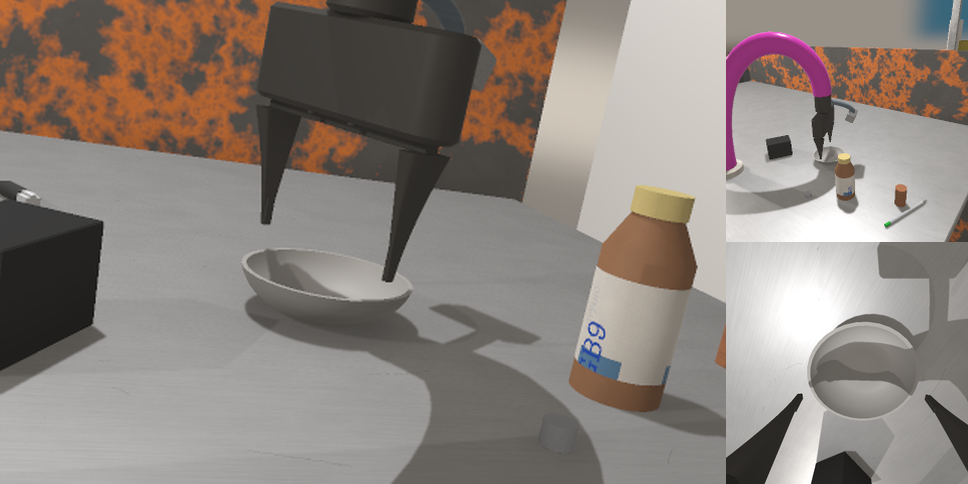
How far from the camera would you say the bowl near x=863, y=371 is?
6.3 inches.

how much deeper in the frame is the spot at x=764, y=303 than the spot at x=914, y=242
1.1 inches.

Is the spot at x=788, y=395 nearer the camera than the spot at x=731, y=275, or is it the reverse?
The spot at x=731, y=275.

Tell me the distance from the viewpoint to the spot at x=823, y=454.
9.0 inches.

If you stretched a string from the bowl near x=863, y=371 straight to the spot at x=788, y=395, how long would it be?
3.8 inches.

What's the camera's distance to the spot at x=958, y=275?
4.8 inches.

